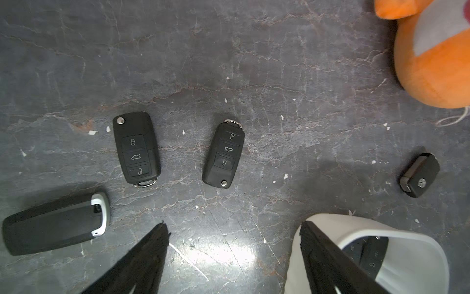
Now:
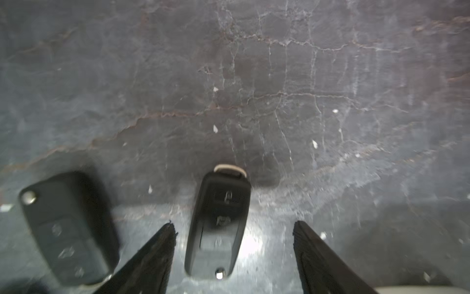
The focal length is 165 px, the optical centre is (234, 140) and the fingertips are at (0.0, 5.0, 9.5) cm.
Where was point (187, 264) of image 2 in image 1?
[205, 175]
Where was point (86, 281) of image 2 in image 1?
[142, 179]
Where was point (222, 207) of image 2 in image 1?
[228, 141]
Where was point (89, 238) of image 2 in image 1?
[150, 150]
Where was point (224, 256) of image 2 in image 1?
[227, 172]
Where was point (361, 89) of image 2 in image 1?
[308, 89]
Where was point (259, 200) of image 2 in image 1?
[248, 147]
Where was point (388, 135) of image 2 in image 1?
[324, 118]
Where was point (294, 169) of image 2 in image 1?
[270, 131]
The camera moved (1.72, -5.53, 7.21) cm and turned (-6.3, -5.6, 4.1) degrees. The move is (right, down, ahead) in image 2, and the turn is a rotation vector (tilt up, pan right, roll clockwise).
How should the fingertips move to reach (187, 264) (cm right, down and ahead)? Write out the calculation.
In image 1: (205, 175)
Lens distortion: small
Corrected for the turn = (205, 175) rotated by (6.3, 5.6, -4.1) degrees = (224, 157)
Parallax in y = 157 - 264 = -107 px
Pixels from centre = 157 - 140 = 17 px
Depth = (focal length * move down - pixels from centre * move ahead) / parallax = (165 * (-5.53) - 17 * 7.21) / (-107) = (-912.45 - 122.57) / (-107) = -1035.02 / (-107) = 9.7 cm
Right of the camera ≈ -2.8 cm
Down from the camera ≈ 6.9 cm
From the fingertips = (right, down, depth) - fingertips = (-2.8, 6.9, 9.7) - (0.0, 5.0, 9.5) = (-2.8, 1.9, 0.2) cm
Is that point where the fingertips would close? maybe
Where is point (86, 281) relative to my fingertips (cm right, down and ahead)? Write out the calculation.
In image 1: (142, 179)
Lens distortion: small
Corrected for the turn = (142, 179) rotated by (6.3, 5.6, -4.1) degrees = (166, 164)
Parallax in y = 164 - 281 = -117 px
Pixels from centre = 164 - 140 = 24 px
Depth = (focal length * move down - pixels from centre * move ahead) / parallax = (165 * (-5.53) - 24 * 7.21) / (-117) = (-912.45 - 173.04) / (-117) = -1085.49 / (-117) = 9.3 cm
Right of the camera ≈ -8.4 cm
Down from the camera ≈ 7.5 cm
From the fingertips = (right, down, depth) - fingertips = (-8.4, 7.5, 9.3) - (0.0, 5.0, 9.5) = (-8.4, 2.5, -0.2) cm
Is that point where the fingertips would close? no
